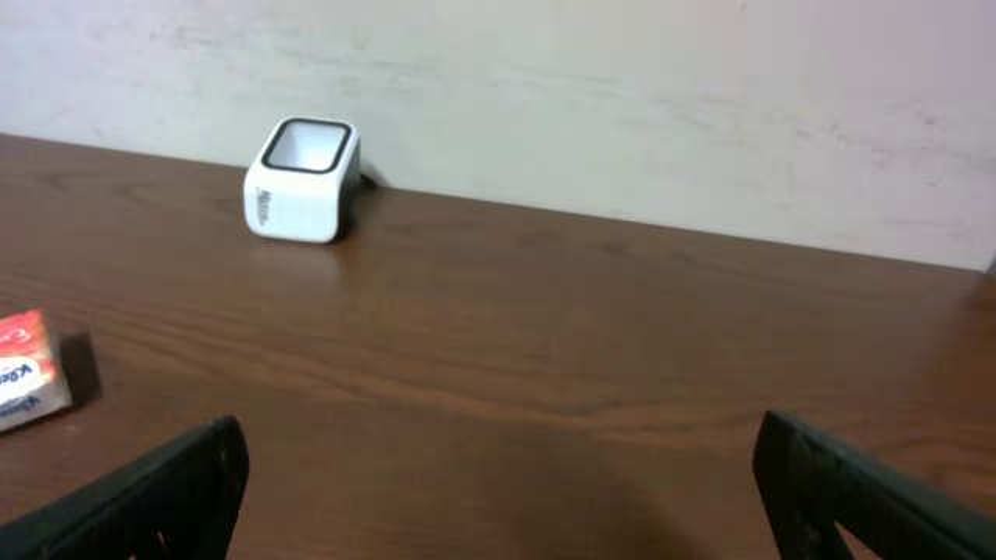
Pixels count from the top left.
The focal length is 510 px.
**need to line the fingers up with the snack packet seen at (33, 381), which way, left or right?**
left

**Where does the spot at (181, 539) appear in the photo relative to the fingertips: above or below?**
below

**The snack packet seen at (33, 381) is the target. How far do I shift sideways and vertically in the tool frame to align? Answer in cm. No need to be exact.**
left 25 cm, then down 9 cm

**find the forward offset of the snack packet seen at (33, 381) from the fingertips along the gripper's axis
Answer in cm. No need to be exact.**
approximately 15 cm

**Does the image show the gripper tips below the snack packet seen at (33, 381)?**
yes

